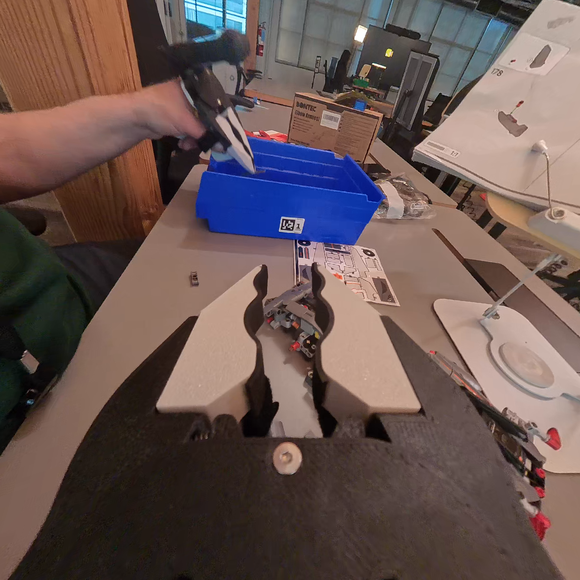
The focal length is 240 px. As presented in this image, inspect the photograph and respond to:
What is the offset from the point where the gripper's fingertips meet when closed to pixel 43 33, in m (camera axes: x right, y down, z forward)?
(-0.389, -0.388, 0.231)

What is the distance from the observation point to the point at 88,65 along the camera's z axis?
0.410m

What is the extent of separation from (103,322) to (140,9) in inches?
47.78

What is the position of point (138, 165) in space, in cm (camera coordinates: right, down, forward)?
(-36.3, -29.7, 58.4)

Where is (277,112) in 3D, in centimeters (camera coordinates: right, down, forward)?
(-6.5, -94.7, 129.6)

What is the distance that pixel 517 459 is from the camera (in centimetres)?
17.9

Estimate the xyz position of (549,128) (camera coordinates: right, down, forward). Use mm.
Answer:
(275, -171, 258)

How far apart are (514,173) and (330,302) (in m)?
0.307

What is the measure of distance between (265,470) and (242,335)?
0.043m

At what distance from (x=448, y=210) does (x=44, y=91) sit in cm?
94.4

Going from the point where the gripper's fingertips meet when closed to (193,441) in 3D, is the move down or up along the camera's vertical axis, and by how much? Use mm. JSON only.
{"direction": "down", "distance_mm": 47}

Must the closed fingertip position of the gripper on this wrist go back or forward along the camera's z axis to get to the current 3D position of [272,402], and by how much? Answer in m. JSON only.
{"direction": "forward", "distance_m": 0.079}

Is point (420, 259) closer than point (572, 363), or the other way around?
point (572, 363)

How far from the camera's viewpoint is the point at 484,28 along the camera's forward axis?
4863mm

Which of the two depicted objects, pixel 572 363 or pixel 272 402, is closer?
pixel 272 402

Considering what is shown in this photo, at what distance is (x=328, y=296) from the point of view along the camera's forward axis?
0.342ft

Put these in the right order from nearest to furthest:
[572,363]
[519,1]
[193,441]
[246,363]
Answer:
1. [193,441]
2. [246,363]
3. [572,363]
4. [519,1]

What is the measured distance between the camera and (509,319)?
15.18 inches

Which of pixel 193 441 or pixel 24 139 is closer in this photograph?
pixel 193 441

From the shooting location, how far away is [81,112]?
335 millimetres

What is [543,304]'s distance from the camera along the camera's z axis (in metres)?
0.442

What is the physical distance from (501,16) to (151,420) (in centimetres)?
817.0

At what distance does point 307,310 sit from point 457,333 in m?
0.234

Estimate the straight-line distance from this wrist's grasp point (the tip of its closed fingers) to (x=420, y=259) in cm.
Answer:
41.5

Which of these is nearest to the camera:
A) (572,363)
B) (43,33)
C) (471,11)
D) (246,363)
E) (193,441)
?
(193,441)

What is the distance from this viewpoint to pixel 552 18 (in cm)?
26.7

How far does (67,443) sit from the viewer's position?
183mm
